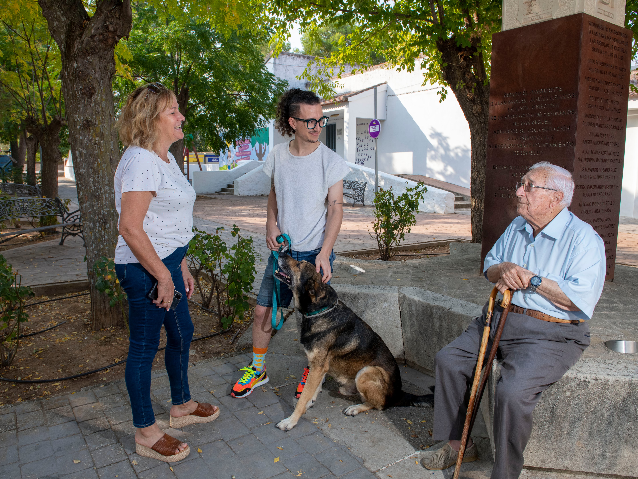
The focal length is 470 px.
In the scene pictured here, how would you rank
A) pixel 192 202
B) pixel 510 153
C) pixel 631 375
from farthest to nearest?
pixel 510 153
pixel 192 202
pixel 631 375

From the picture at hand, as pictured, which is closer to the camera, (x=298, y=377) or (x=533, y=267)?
(x=533, y=267)

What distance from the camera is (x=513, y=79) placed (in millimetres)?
5102

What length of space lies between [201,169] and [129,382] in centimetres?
3705

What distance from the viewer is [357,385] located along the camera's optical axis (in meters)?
3.20

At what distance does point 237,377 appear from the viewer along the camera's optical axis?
3.85 meters

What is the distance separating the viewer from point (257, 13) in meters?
8.00

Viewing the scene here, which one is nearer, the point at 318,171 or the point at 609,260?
the point at 318,171

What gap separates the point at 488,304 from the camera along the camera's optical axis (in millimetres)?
2828

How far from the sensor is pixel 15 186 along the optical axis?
13.0 m

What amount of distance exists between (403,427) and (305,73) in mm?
8918

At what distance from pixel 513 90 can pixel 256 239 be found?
21.5 feet

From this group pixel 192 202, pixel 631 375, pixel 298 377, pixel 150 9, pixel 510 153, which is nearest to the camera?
pixel 631 375

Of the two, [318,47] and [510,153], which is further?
[318,47]

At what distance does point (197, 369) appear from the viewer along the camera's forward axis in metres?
3.97

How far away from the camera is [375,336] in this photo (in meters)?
3.36

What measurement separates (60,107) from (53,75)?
41.6 inches

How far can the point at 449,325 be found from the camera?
3.55m

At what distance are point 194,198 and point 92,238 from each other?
7.71 feet

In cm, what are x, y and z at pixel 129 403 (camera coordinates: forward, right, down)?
(337, -137, 118)

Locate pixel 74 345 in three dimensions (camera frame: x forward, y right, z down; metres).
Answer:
(4.47, -2.34, 1.02)

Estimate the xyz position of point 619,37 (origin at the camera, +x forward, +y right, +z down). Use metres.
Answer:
(4.92, 3.09, -2.07)

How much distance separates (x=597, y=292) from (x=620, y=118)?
11.6 feet
